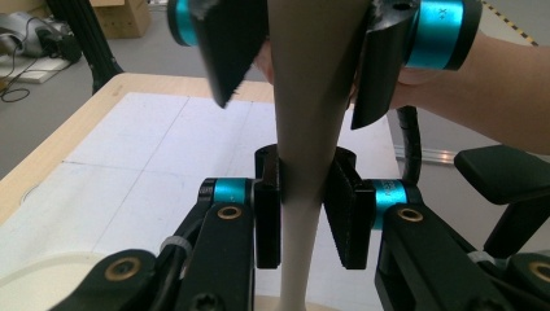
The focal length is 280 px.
depth reading for the spot at [40, 241] (centimeters) ... 33.1
the spot at [188, 206]/the spot at [337, 161] closer to camera ... spot at [337, 161]
range to the spot at [157, 165] (centimeters) ... 42.0
distance from camera to the spot at [96, 83] (centimeters) ... 125.9
the spot at [131, 214] / the spot at [337, 161] distance (centimeters) ... 34.2
measured distance the spot at [40, 241] to the spot at [188, 206] (centimeters) ... 17.2
est. distance the spot at [96, 83] to the spot at [35, 122] (centimeters) ... 55.4
